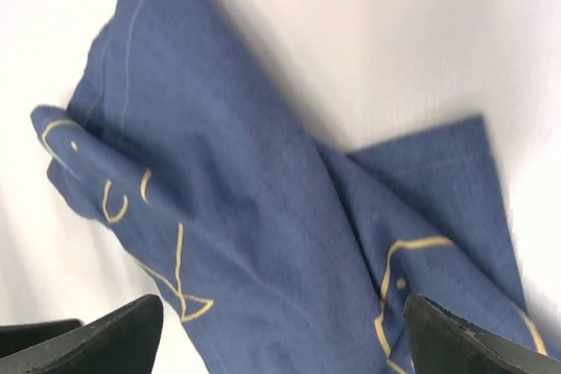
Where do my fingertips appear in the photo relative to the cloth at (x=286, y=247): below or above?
Below
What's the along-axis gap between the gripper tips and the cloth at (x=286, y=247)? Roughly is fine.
About 11 cm
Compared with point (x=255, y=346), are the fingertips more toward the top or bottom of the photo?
Top
